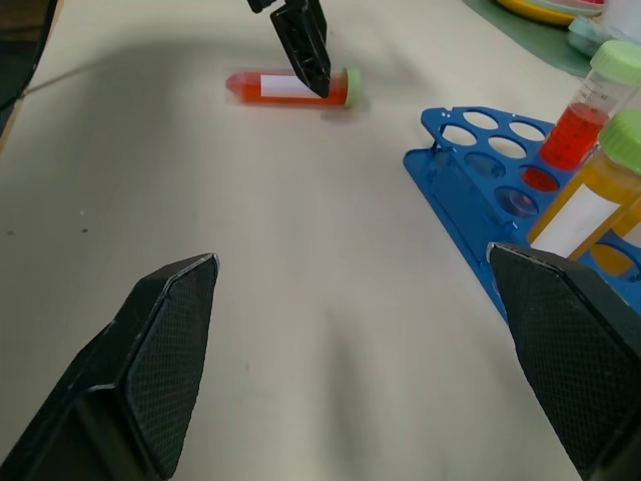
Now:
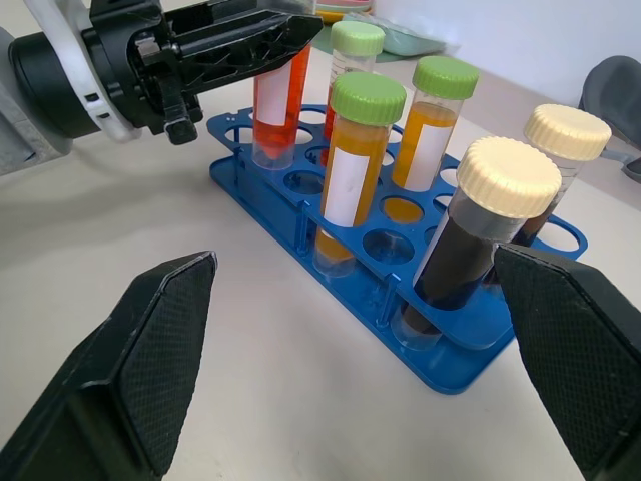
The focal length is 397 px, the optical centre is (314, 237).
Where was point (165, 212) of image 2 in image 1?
[358, 188]
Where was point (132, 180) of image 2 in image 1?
[333, 148]
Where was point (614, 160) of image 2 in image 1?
out of view
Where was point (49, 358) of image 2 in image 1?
[250, 292]
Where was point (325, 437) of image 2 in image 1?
[477, 461]
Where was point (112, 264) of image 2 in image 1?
[308, 223]
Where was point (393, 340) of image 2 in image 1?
hidden
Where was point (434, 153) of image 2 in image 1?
out of view
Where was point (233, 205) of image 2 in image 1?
[421, 199]
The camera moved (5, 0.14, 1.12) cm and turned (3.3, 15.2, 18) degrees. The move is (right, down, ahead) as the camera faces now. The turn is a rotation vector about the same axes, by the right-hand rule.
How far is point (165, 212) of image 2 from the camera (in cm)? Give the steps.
In image 1: (358, 188)
Lens distortion: small
With the camera's turn undone = (358, 188) rotated by (-3.3, -15.2, -18) degrees = (240, 216)
Disparity in x = 240 - 165 = 75 px
Pixels from centre = 240 - 314 = -74 px
Depth = (focal length * move right - pixels from centre * move ahead) / disparity = (397 * 5 - (-74) * 1.12) / 75 = (1985 - (-82.88)) / 75 = 2067.88 / 75 = 27.6 cm
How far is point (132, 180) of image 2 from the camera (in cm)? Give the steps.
In image 1: (333, 148)
Lens distortion: small
With the camera's turn undone = (333, 148) rotated by (-3.3, -15.2, -18) degrees = (203, 184)
Disparity in x = 203 - 132 = 71 px
Pixels from centre = 203 - 314 = -111 px
Depth = (focal length * move right - pixels from centre * move ahead) / disparity = (397 * 5 - (-111) * 1.12) / 71 = (1985 - (-124.32)) / 71 = 2109.32 / 71 = 29.7 cm
